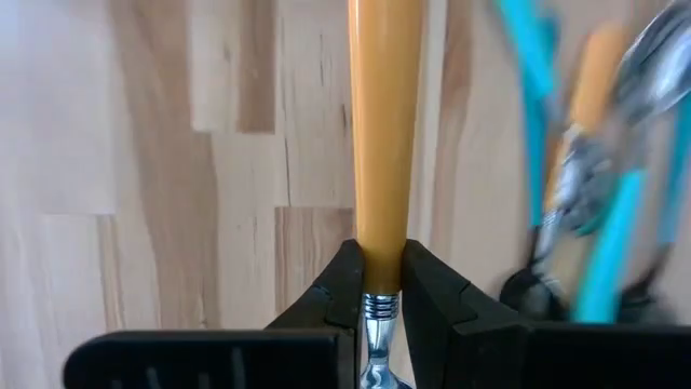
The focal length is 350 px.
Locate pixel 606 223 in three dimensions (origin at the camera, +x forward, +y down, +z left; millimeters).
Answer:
(204, 15, -152)

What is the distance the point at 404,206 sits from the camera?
0.099 meters

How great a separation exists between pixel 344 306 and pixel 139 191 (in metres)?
0.178

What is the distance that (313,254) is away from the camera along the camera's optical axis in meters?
0.206

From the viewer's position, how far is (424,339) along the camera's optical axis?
7.6cm

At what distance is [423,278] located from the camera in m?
0.079

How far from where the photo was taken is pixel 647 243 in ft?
0.689

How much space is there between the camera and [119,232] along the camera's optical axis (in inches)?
7.89

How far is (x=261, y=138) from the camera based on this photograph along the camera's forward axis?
194 mm

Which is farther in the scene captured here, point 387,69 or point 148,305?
point 148,305

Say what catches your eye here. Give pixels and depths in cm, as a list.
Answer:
- slim orange handle (384, 129): 9.2 cm

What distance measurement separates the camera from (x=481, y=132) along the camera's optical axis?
197mm

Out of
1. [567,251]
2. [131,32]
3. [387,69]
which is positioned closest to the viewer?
[387,69]

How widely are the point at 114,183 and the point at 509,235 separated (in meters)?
0.230

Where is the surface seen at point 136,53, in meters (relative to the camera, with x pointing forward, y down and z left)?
(0.184, -0.076, 0.112)

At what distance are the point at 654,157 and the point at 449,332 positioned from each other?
217 millimetres

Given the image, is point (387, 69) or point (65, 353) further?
point (65, 353)

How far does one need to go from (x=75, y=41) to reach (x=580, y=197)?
0.290 meters
